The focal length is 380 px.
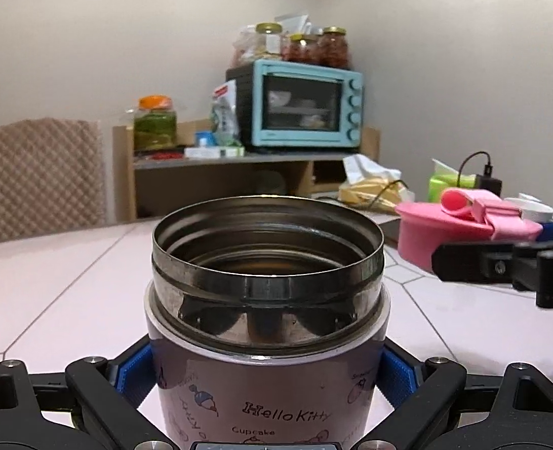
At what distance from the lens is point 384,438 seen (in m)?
0.06

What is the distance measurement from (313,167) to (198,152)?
396 millimetres

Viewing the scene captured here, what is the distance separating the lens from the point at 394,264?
0.45 meters

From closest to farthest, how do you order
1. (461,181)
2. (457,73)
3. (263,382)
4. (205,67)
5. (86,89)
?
(263,382)
(461,181)
(457,73)
(86,89)
(205,67)

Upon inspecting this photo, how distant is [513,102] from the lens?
0.87 m

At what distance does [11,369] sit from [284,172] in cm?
123.2

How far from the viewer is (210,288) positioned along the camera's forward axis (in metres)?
0.09

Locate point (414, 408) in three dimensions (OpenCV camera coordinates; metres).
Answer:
(0.031, 0.040, 0.073)

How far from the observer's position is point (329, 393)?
92 millimetres

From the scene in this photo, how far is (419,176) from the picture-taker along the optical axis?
1.20m

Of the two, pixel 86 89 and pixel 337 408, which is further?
pixel 86 89

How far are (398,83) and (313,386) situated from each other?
51.15 inches

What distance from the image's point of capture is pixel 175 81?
1265mm

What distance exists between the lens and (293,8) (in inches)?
55.56

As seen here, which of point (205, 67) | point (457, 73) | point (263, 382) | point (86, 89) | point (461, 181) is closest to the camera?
point (263, 382)

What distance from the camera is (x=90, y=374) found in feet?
0.27

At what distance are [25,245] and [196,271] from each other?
51.4cm

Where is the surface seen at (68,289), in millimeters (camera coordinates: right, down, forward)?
(-214, 64, 346)

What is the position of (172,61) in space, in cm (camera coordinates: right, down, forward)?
(-36.7, -59.0, 124.1)

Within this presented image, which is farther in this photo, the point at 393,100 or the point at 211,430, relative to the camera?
the point at 393,100

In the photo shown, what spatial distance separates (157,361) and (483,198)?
16.1 centimetres

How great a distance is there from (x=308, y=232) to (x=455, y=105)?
1117mm

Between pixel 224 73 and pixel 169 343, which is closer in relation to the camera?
pixel 169 343
